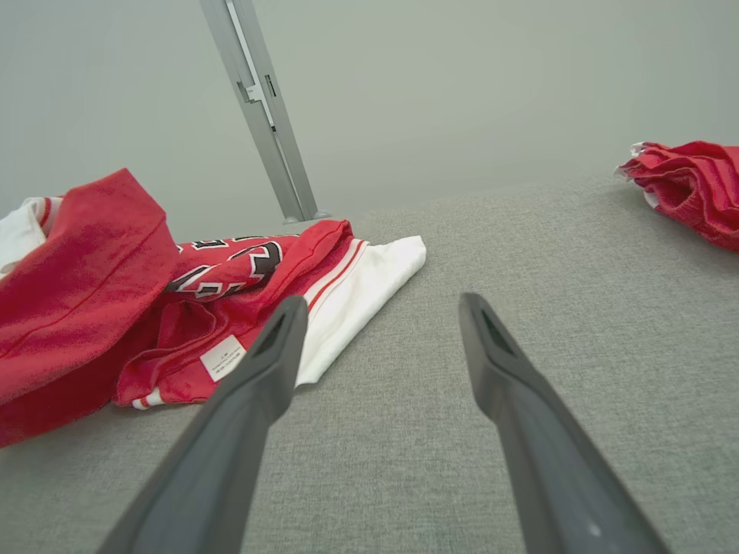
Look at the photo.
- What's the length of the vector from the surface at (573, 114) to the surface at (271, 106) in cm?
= 53.1
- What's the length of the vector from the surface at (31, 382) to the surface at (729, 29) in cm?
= 95.5
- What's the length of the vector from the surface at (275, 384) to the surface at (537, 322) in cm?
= 18.9
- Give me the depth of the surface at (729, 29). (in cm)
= 57.5
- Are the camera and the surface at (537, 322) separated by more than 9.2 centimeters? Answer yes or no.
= yes
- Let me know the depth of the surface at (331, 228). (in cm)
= 32.4
